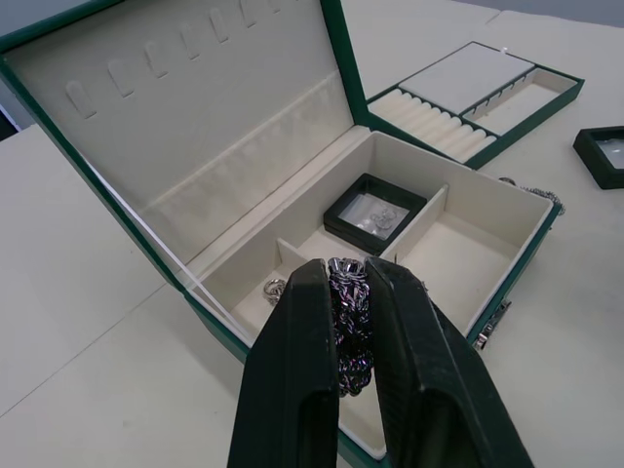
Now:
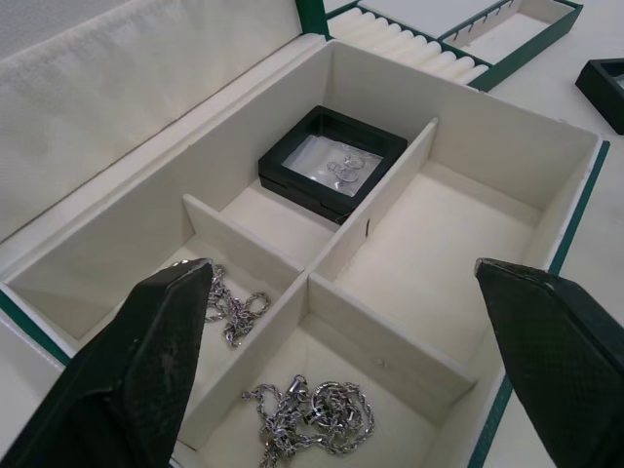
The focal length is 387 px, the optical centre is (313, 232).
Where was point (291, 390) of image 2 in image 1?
hidden
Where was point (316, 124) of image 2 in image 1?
[363, 185]
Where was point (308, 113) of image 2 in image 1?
[357, 179]
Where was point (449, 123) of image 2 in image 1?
[454, 188]
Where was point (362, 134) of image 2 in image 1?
[395, 193]
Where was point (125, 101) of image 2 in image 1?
[247, 184]
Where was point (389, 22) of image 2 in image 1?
[422, 101]
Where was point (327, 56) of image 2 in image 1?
[370, 142]
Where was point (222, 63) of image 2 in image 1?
[302, 153]
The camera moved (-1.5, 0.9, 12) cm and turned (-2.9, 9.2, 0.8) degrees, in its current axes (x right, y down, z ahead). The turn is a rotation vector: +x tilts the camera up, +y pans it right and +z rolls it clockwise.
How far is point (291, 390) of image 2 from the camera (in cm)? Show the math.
Match in image 1: hidden, so can't triangulate
Depth by eye ≈ 18.4 cm
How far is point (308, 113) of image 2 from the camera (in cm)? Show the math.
Match in image 1: (357, 179)
Lens distortion: small
Corrected for the turn = (357, 179) rotated by (2.9, -9.2, -0.8) degrees = (294, 159)
Shift in y = 159 - 113 = 46 px
Pixels from centre = 159 - 232 = -73 px
Depth = (focal length * move down - pixels from centre * move ahead) / shift = (387 * 0.9 - (-73) * 12) / 46 = (348.3 - (-876)) / 46 = 1224.3 / 46 = 26.6 cm
